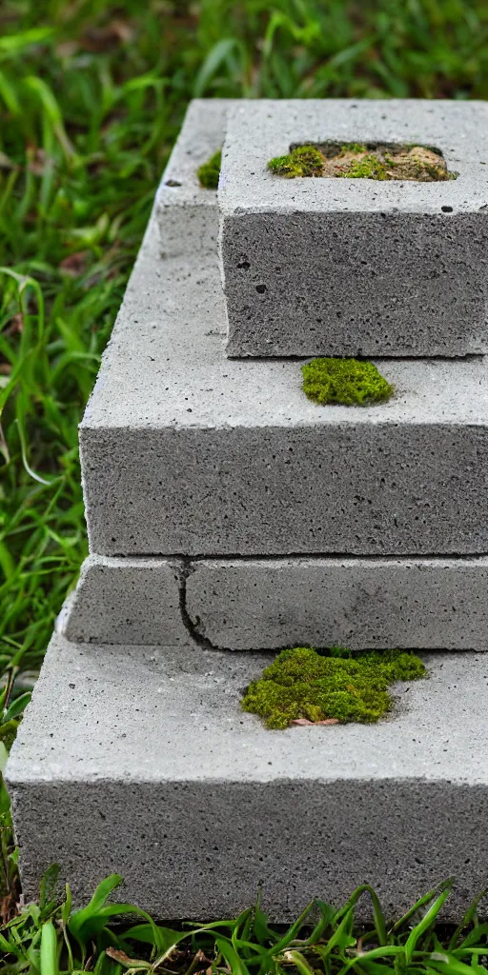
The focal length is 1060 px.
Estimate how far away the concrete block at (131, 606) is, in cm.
233.4
